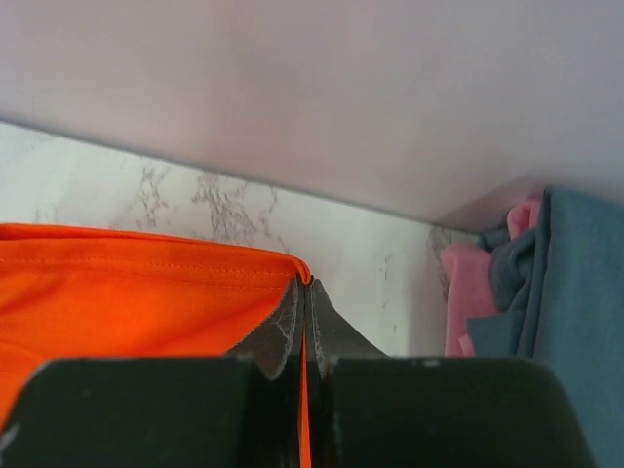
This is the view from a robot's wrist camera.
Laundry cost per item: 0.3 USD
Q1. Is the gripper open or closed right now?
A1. Closed

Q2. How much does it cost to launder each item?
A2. 0.3 USD

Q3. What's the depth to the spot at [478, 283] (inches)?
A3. Roughly 9.0 inches.

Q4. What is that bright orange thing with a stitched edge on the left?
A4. a piece of fabric

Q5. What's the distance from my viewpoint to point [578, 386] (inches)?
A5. Roughly 6.3 inches.

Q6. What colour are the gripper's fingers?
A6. The gripper's fingers are black.

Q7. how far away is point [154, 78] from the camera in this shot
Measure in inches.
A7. Roughly 7.2 inches.

